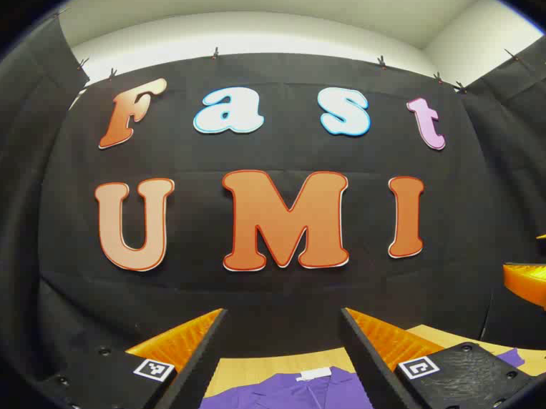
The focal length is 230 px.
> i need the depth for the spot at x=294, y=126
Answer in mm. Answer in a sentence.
In this image, the depth of the spot at x=294, y=126 is roughly 741 millimeters.
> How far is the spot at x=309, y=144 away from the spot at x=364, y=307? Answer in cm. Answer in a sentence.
Measured point to point, the spot at x=309, y=144 and the spot at x=364, y=307 are 66.3 centimeters apart.
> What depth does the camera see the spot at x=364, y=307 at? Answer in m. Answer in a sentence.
Measured from the camera, the spot at x=364, y=307 is 0.671 meters away.
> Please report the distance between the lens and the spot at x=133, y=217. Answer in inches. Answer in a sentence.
The z-distance from the camera to the spot at x=133, y=217 is 26.3 inches.
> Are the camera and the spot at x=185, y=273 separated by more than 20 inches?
Yep
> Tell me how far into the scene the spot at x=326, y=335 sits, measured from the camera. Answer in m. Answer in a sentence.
Looking through the camera, the spot at x=326, y=335 is about 0.655 meters away.
